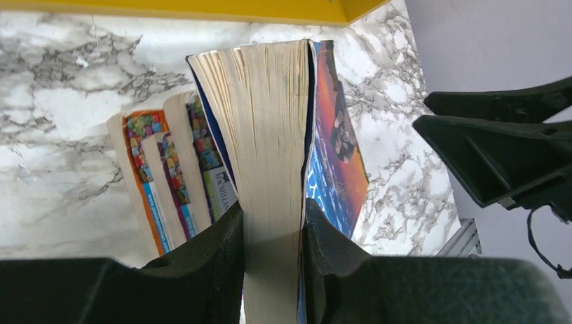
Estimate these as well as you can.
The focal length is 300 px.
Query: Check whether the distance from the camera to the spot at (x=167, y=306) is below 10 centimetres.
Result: yep
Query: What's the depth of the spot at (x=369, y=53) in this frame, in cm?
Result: 53.5 centimetres
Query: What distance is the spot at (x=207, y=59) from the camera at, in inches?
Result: 4.8 inches
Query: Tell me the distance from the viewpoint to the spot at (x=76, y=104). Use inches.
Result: 9.3 inches
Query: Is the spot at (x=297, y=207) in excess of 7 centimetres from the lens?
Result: yep
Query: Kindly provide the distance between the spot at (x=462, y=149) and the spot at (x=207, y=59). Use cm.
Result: 19.5 centimetres
